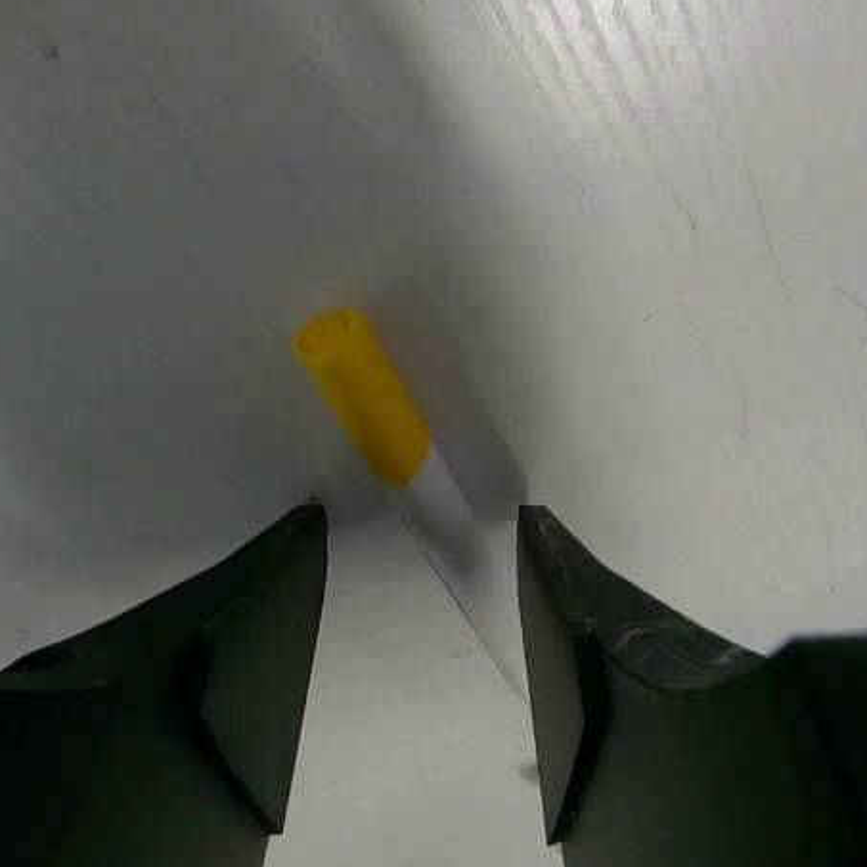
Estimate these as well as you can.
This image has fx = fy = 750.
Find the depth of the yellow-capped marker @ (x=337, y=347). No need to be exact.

Approximately 0.12 m.

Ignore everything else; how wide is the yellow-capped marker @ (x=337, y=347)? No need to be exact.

It measures about 0.01 m.

